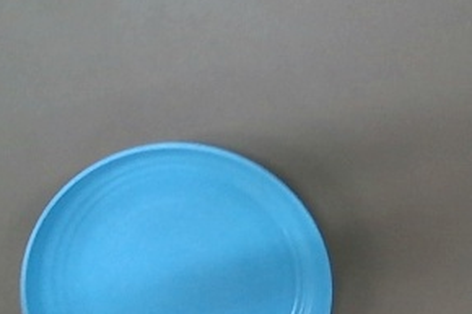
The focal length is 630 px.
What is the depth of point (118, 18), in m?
0.39
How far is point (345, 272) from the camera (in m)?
0.44
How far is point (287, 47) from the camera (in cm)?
40.3
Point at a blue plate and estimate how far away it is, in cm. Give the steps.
Location: (176, 279)
Edge pixels: (21, 289), (331, 289)
Span in the image = 331 − 21 = 310 px
Real span ≈ 19.7 cm
Distance = focal length × real span / span in the image = 630 × 19.7 / 310 = 40.0 cm
